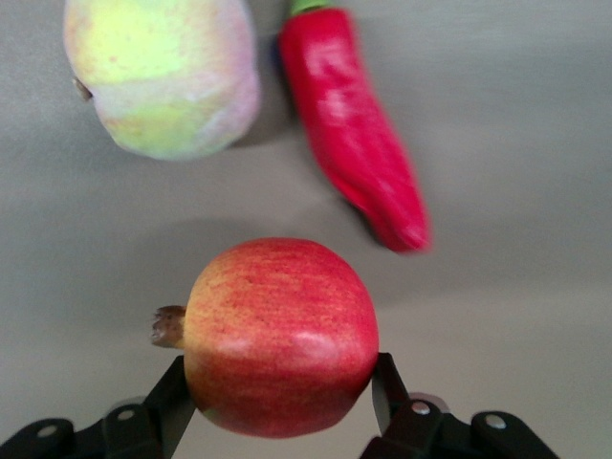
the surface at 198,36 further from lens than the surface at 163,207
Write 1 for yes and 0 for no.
0
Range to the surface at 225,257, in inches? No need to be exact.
5 inches
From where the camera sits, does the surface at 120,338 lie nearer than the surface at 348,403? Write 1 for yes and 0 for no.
0
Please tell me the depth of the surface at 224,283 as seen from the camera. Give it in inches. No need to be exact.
5 inches
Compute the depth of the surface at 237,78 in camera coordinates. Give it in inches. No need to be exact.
5 inches
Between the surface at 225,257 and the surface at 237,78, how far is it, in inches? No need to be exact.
3 inches
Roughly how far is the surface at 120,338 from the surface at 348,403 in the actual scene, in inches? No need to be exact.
7 inches
